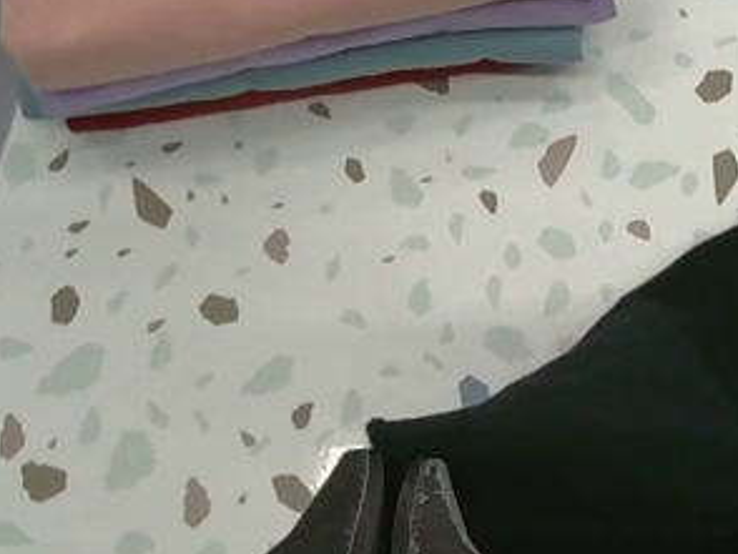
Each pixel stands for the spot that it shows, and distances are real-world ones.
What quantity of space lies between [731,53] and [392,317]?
197 millimetres

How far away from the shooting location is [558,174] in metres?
0.437

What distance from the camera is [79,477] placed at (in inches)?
17.02

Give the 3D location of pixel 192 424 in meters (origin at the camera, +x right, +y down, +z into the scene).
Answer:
(-0.076, 0.064, 0.430)

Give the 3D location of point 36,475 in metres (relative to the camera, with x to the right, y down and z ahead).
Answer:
(-0.145, 0.087, 0.437)

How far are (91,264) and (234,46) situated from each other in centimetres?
13.5

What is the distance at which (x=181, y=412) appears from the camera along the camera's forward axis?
0.433 meters

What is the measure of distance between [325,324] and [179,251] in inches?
3.17

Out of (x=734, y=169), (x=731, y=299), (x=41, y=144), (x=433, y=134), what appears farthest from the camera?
(x=41, y=144)

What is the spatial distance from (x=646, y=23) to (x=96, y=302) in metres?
0.287

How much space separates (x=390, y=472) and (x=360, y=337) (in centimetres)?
29.5

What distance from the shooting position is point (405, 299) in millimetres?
430

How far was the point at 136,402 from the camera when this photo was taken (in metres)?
0.439

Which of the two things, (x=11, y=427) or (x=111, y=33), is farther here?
(x=11, y=427)

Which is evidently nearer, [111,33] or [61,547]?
[111,33]

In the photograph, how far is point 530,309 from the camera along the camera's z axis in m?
0.416

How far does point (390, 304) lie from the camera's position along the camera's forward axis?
1.414ft

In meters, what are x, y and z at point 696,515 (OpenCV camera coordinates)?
(0.117, 0.085, 0.337)

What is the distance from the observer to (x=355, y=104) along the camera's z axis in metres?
0.472

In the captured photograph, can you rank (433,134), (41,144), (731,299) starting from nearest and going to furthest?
(731,299) → (433,134) → (41,144)

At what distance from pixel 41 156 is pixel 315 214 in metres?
0.147

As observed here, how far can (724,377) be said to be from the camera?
375 mm

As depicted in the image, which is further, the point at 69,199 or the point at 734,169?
the point at 69,199
